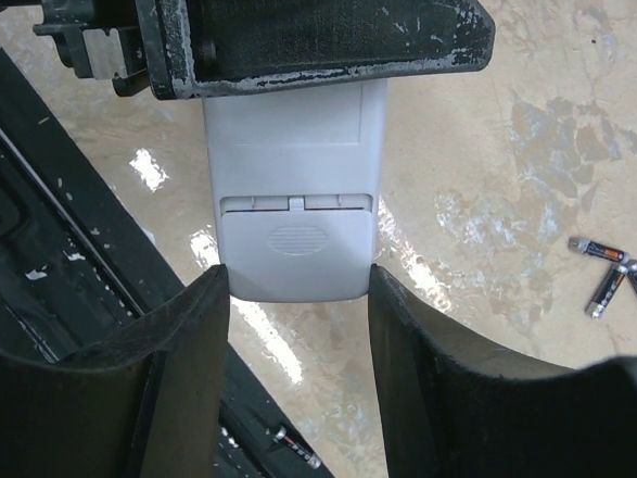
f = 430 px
* **the light grey remote control @ 295,206 distance (gripper tips):** 1.1 in.
* **viewer distance to the closed ridged battery cover @ 297,241:** 5.4 in.
